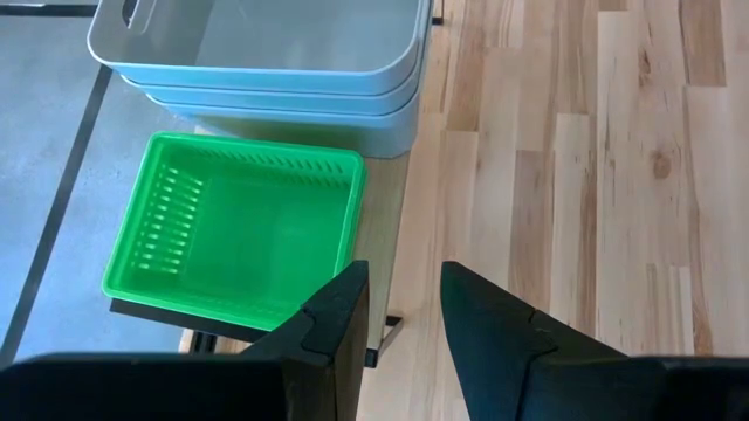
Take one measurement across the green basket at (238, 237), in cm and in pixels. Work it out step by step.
Actual size ~ 11.7 cm
Edges: (216, 319), (254, 141)
Apparent size = sqrt((254 - 216)**2 + (319 - 141)**2) = 182 px
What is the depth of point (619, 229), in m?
0.403
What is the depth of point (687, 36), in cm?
44.6
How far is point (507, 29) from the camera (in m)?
0.487
